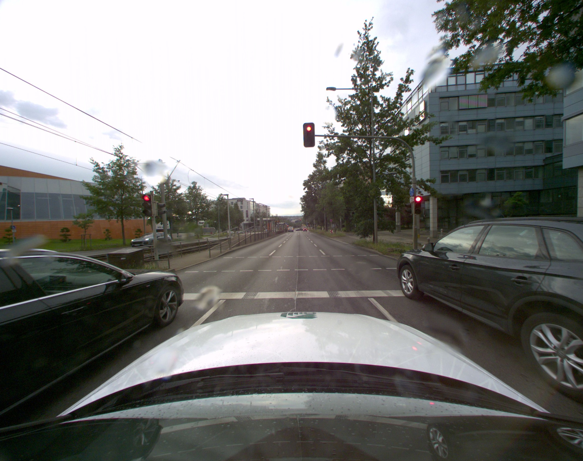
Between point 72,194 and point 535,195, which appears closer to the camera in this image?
point 535,195

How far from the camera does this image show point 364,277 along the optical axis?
6793 mm

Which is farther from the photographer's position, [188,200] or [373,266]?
[188,200]

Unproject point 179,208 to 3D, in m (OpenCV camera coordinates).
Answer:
(-22.84, -4.01, 42.83)

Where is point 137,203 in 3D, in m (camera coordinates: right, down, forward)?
(-22.01, -3.51, 30.47)

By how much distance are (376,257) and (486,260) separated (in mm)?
8591

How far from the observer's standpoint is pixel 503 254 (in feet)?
8.99

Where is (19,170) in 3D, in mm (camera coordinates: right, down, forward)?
(-59717, -12471, 47166)

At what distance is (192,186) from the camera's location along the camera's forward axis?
54.5 meters

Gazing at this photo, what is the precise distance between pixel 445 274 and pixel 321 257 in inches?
326

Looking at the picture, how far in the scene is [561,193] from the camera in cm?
3081

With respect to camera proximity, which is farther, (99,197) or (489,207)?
(489,207)

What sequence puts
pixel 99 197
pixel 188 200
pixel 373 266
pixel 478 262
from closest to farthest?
pixel 478 262 < pixel 373 266 < pixel 99 197 < pixel 188 200

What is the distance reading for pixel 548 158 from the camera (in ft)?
97.7

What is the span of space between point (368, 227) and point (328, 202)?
20.7m

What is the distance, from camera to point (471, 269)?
303 centimetres

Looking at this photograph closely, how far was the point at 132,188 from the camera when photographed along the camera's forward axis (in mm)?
32205

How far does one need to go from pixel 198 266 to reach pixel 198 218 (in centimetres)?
4637

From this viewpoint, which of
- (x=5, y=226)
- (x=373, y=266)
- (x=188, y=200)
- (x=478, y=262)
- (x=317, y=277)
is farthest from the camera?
(x=188, y=200)

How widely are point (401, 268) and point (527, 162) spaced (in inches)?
1586

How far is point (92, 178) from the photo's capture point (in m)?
28.3

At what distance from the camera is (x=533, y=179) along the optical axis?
30.4m

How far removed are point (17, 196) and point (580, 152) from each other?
70.7m
